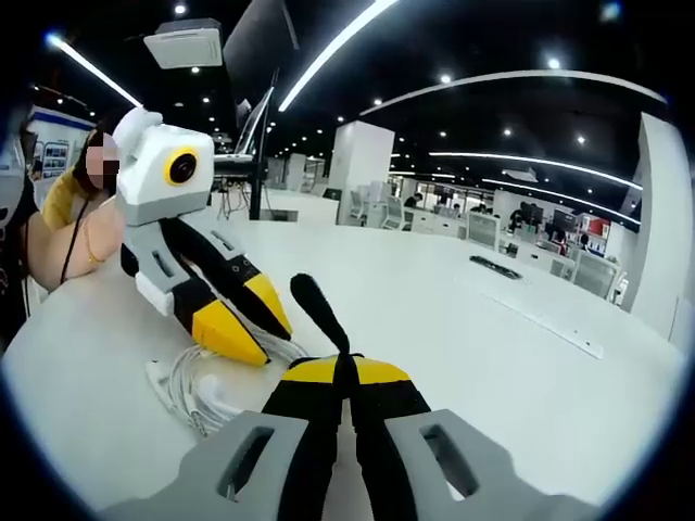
What's the 3D distance pixel (507, 373) to pixel (161, 286)?
26.4 centimeters
Who's farther from the camera here, pixel (507, 373) or pixel (345, 71)?
pixel (345, 71)
Pixel (161, 286) is how far from the camera?
10.2 centimeters
What distance is pixel (422, 284) from the camera at?
31.8 centimeters
Any idea how far pixel (444, 309) is from pixel (364, 99)?
428.7 centimeters
What is the true 3D distance from pixel (345, 71) to pixel (422, 284)?
364.0 centimeters
